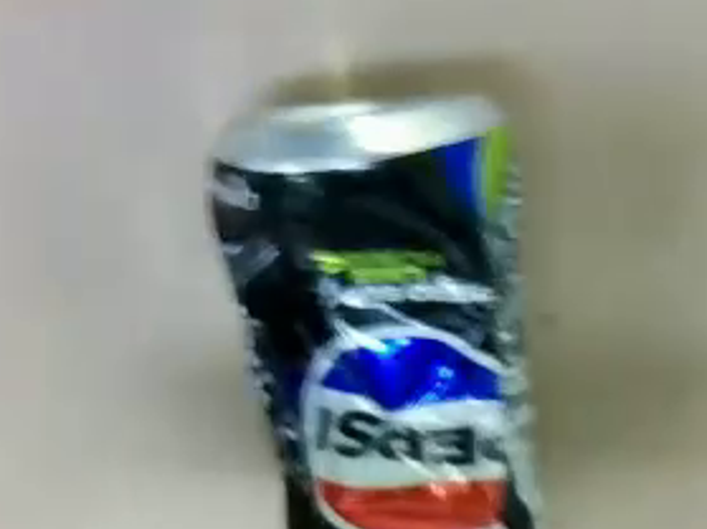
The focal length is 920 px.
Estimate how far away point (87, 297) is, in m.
0.196
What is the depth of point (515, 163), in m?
0.182
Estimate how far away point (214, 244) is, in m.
0.190
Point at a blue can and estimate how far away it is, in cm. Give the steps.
Pixel: (394, 401)
Endpoints: (266, 415), (523, 380)
Apparent size = sqrt((523 - 266)^2 + (415 - 380)^2) = 259 px
Real size: about 4.6 cm
Distance from the camera = focal length * real size / apparent size = 920 * 4.6 / 259 = 16.3 cm
